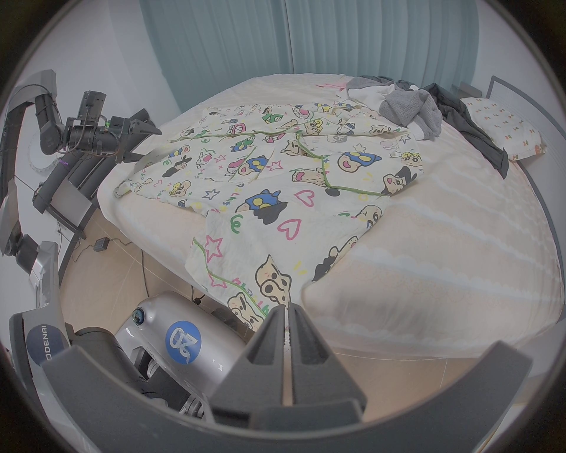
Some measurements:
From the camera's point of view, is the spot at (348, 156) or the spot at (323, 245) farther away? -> spot at (348, 156)
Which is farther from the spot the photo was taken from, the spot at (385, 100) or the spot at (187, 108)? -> spot at (187, 108)
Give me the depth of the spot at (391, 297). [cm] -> 11
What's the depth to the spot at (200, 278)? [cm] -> 15
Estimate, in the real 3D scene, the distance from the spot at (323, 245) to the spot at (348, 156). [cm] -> 12
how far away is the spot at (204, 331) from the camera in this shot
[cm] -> 26
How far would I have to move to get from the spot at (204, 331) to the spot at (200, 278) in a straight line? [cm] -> 21
